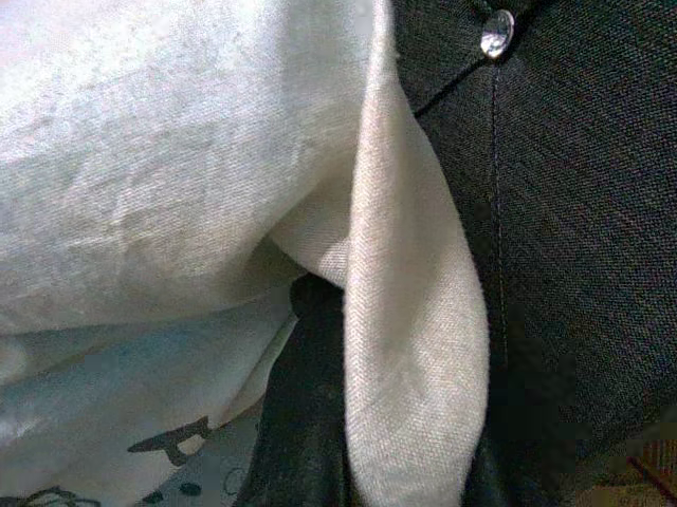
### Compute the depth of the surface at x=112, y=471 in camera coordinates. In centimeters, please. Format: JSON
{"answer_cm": 11.2}

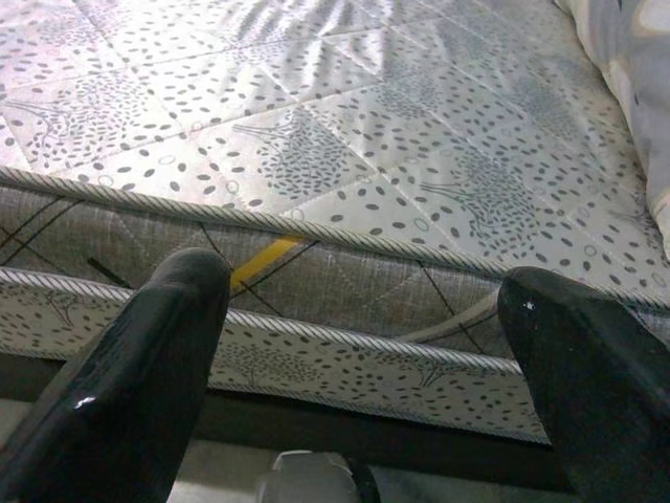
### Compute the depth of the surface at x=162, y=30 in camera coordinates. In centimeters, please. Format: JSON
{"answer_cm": 38.4}

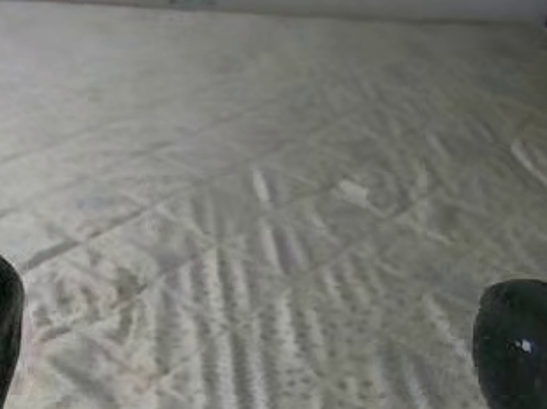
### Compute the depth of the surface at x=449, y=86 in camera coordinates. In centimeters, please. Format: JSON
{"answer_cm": 113.4}

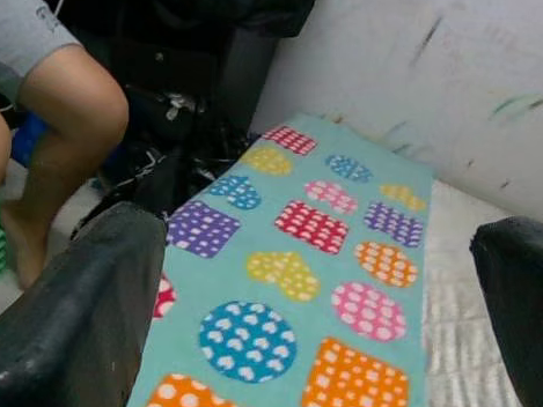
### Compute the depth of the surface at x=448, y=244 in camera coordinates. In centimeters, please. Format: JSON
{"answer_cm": 98.6}

